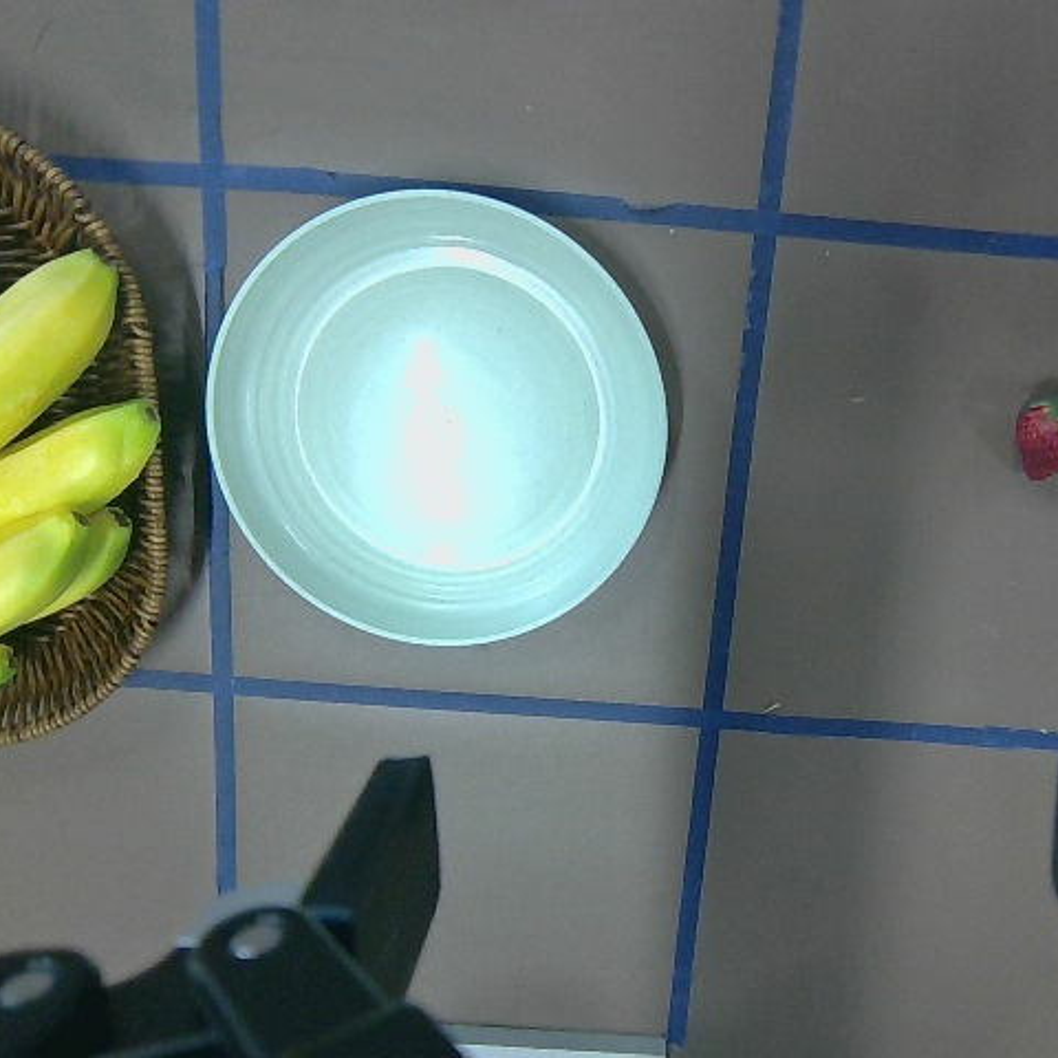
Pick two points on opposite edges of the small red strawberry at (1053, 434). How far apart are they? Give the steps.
Actual span ≈ 3.4 cm
Edges: (1053, 395), (1053, 472)
Span in pixels = 472 − 395 = 77 px
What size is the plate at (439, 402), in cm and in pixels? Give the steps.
Actual span ≈ 19.7 cm
Edges: (227, 312), (645, 521)
Span in pixels = √((645 − 227)² + (521 − 312)²) = 467 px
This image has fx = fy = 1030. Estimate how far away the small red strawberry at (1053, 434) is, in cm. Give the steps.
Depth = focal length × actual span ÷ span in pixels = 1030 × 3.4 ÷ 77 = 45.5 cm
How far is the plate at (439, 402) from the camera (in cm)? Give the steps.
Depth = focal length × actual span ÷ span in pixels = 1030 × 19.7 ÷ 467 = 43.4 cm
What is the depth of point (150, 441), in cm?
41.6
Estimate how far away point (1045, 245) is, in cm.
45.3
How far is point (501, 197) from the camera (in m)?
0.444
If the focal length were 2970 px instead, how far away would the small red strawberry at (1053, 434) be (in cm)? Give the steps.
Depth = focal length × actual span ÷ span in pixels = 2970 × 3.4 ÷ 77 = 131.1 cm
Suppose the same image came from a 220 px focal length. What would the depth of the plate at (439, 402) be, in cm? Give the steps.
Depth = focal length × actual span ÷ span in pixels = 220 × 19.7 ÷ 467 = 9.3 cm
